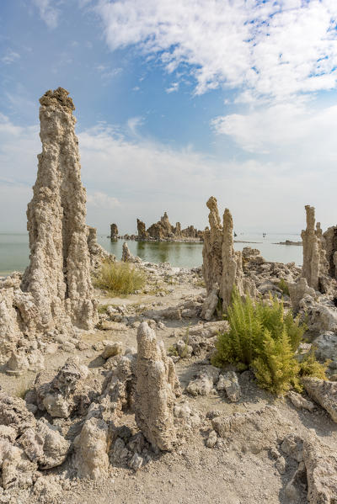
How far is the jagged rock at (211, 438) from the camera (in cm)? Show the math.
Edges: (214, 430), (207, 447)
Real span ≈ 19.1 cm
Span in the image = √((214 − 207)² + (447 − 430)²) = 18 px
Focal length ≈ 270 px
Depth = focal length × real span ÷ span in the image = 270 × 19.1 ÷ 18 = 286.5 cm
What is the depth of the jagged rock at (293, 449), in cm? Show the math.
Edges: (294, 433), (294, 460)
Real span ≈ 27.4 cm
Span in the image = 460 − 433 = 27 px
Depth = focal length × real span ÷ span in the image = 270 × 27.4 ÷ 27 = 274.0 cm
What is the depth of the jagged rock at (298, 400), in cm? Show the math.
Edges: (286, 394), (312, 410)
Real span ≈ 40.1 cm
Span in the image = √((312 − 286)² + (410 − 394)²) = 31 px
Depth = focal length × real span ÷ span in the image = 270 × 40.1 ÷ 31 = 349.3 cm
